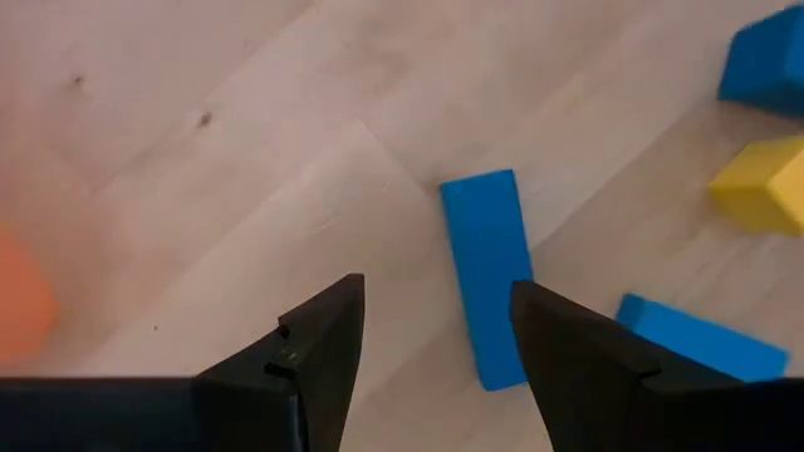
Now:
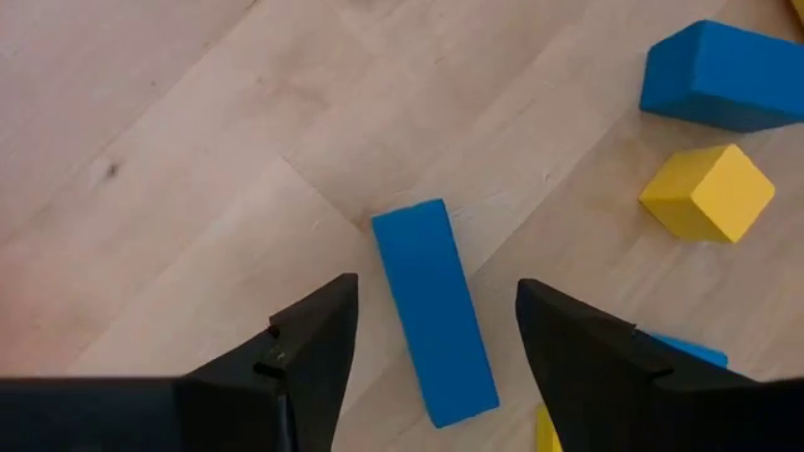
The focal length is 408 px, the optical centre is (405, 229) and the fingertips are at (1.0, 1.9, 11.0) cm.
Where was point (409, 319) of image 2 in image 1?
[471, 282]
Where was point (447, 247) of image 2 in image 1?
[512, 218]
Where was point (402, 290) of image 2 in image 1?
[467, 254]
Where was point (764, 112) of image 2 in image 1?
out of view
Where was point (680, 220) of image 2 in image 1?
[750, 209]
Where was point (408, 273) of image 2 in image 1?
[474, 238]
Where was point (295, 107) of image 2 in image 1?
[378, 72]
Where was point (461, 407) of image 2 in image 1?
[513, 372]
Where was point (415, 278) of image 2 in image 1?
[480, 243]
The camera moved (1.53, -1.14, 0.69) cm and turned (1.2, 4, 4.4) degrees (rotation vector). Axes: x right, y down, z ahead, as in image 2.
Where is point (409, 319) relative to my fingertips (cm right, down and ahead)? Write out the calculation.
Match in image 1: (471, 282)
Lens distortion: small
With the camera's turn undone = (471, 282) rotated by (-1.2, -4, -4.4) degrees = (446, 286)
Disparity in x = 446 - 409 = 37 px
Pixels from centre = 446 - 405 = 41 px
Depth = (focal length * move right - pixels from centre * move ahead) / disparity = (408 * 1.53 - 41 * 0.69) / 37 = (624.24 - 28.29) / 37 = 595.95 / 37 = 16.1 cm
Right of the camera = (x - centre x) * depth / focal length = (409 - 405) * 16.1 / 408 = 0.2 cm
Down from the camera = (y - centre y) * depth / focal length = (319 - 229) * 16.1 / 408 = 3.6 cm
Offset = (right, down, depth) - fingertips = (0.2, 3.6, 16.1) - (1.0, 1.9, 11.0) = (-0.8, 1.7, 5.1) cm
Between the fingers? no
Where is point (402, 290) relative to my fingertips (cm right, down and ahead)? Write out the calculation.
Match in image 1: (467, 254)
Lens distortion: small
With the camera's turn undone = (467, 254) rotated by (-1.2, -4, -4.4) degrees = (440, 259)
Disparity in x = 440 - 402 = 38 px
Pixels from centre = 440 - 405 = 35 px
Depth = (focal length * move right - pixels from centre * move ahead) / disparity = (408 * 1.53 - 35 * 0.69) / 38 = (624.24 - 24.15) / 38 = 600.09 / 38 = 15.8 cm
Right of the camera = (x - centre x) * depth / focal length = (402 - 405) * 15.8 / 408 = -0.1 cm
Down from the camera = (y - centre y) * depth / focal length = (290 - 229) * 15.8 / 408 = 2.4 cm
Offset = (right, down, depth) - fingertips = (-0.1, 2.4, 15.8) - (1.0, 1.9, 11.0) = (-1.1, 0.5, 4.8) cm
Between the fingers? no
